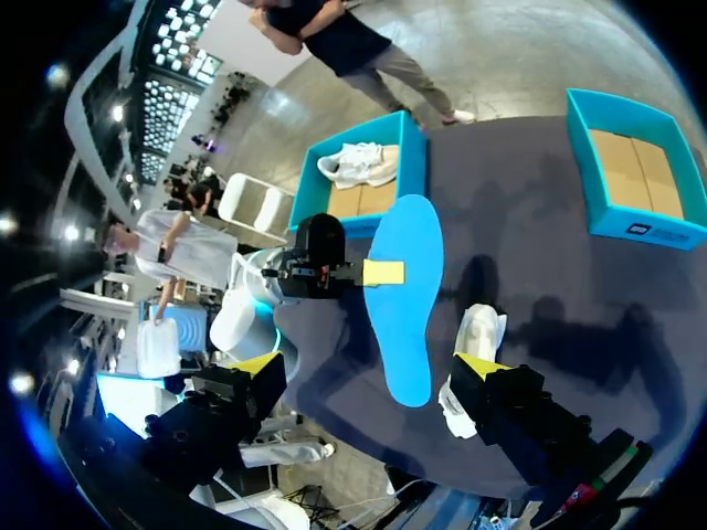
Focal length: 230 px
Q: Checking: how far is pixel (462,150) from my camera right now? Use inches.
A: 20.5in
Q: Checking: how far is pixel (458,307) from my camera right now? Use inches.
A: 18.9in
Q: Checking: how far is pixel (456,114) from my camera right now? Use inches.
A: 48.7in
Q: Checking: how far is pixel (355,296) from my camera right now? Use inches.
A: 25.8in
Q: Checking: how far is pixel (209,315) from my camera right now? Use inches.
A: 103.8in
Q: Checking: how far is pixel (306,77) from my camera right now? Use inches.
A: 120.7in
